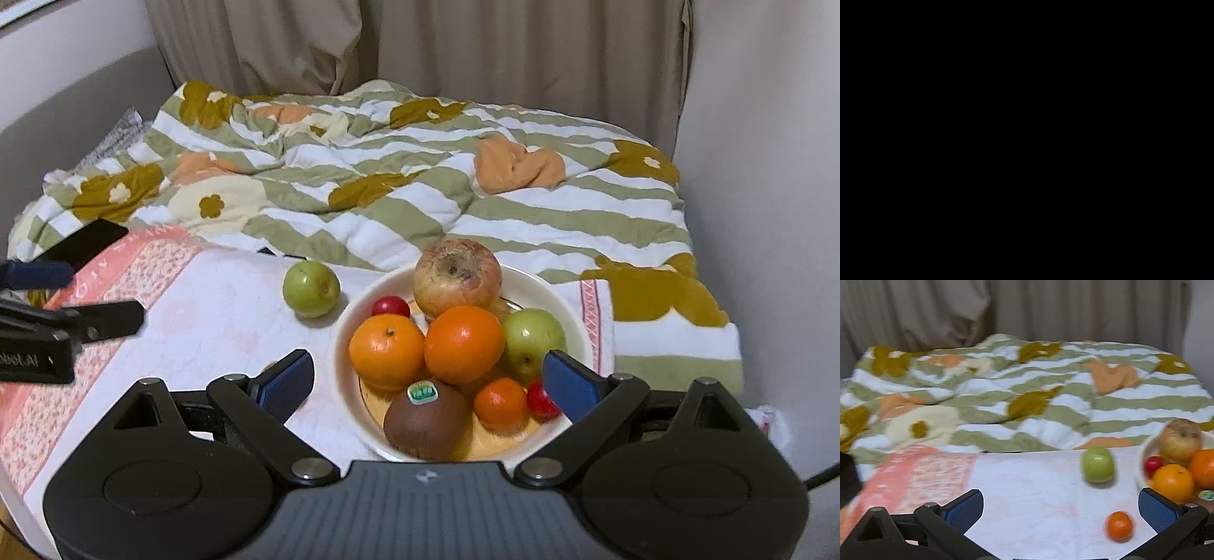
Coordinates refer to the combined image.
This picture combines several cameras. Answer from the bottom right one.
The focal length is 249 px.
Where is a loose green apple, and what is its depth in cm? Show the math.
Position in the image: (1098, 464)
Edge pixels: (1097, 447), (1099, 484)
Apparent size = √((1099 − 1097)² + (484 − 447)²) = 37 px
True size ≈ 5.3 cm
Distance from the camera = focal length × true size / apparent size = 249 × 5.3 / 37 = 35.7 cm
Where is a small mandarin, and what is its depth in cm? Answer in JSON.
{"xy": [1119, 525], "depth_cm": 27.6}
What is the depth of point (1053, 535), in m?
0.296
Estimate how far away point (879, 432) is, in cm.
70.1
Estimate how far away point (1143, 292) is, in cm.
120.0
